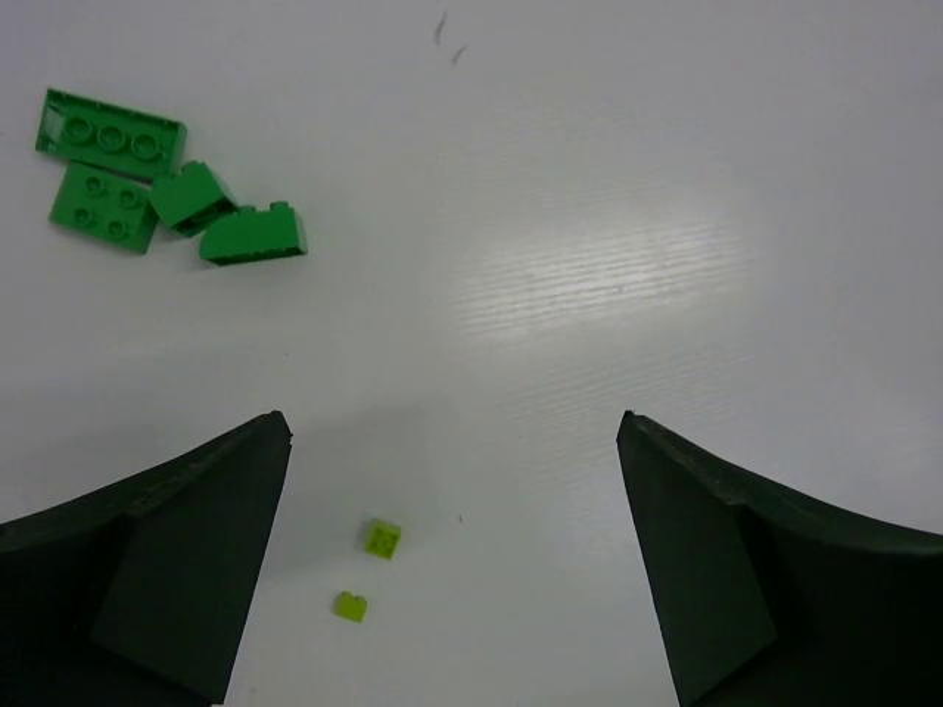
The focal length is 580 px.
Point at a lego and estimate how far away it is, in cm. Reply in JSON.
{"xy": [90, 131], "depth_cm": 28.5}
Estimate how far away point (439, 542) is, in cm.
32.7
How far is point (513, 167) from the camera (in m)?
0.326
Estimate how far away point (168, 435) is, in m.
0.304
